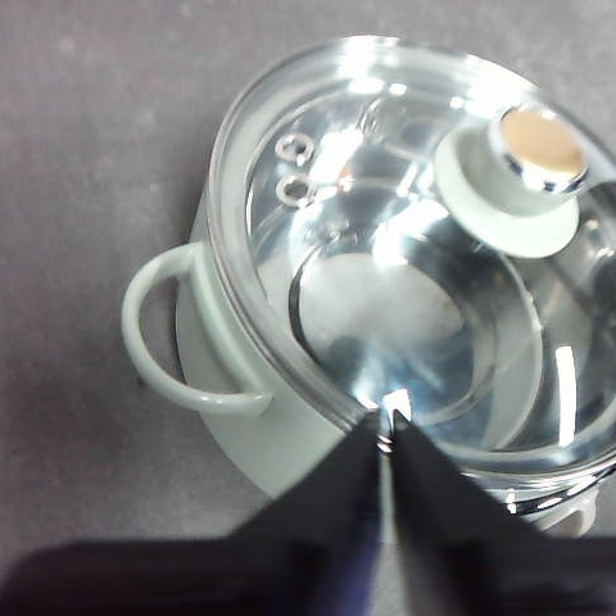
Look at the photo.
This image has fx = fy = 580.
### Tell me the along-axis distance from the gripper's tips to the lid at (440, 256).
27.2 cm.

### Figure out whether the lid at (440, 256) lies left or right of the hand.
My answer: right.

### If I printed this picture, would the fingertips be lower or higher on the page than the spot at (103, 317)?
The fingertips are lower in the picture.

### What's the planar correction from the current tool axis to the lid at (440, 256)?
You'd move 3.8 cm right and 3.4 cm down.

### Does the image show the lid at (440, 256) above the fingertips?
Yes.

